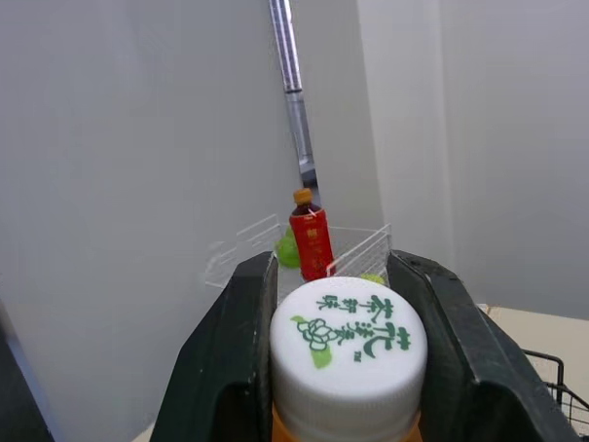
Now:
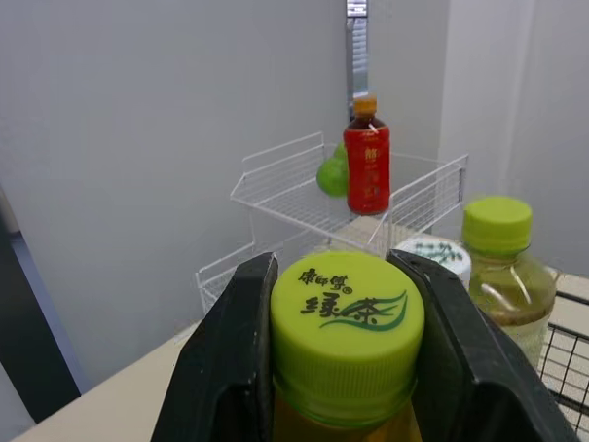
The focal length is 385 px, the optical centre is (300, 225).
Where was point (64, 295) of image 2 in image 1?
[56, 388]
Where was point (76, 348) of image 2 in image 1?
[68, 438]
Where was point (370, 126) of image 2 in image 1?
[309, 210]
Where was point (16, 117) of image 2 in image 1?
[13, 236]
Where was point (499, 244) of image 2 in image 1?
hidden
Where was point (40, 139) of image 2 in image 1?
[33, 251]
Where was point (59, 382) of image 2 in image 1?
out of view
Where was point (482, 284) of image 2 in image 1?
hidden
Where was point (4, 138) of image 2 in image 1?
[3, 255]
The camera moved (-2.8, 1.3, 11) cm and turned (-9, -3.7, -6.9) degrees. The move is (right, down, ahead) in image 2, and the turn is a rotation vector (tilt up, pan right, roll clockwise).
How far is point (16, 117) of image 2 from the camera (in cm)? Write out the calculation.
Match in image 1: (13, 236)
Lens distortion: small
Without the rotation = (13, 236) rotated by (9, 3.7, 6.9) degrees = (50, 144)
Disparity in x = 50 - 16 = 34 px
Pixels from centre = 50 - 300 = -250 px
Depth = (focal length · move right - pixels from centre · move ahead) / disparity = (385 · (-2.8) - (-250) · 11) / 34 = (-1078 - (-2750)) / 34 = 1672 / 34 = 49.2 cm
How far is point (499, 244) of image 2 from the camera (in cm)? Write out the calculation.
Match in image 1: hidden, so can't triangulate
Depth by eye ≈ 19.6 cm
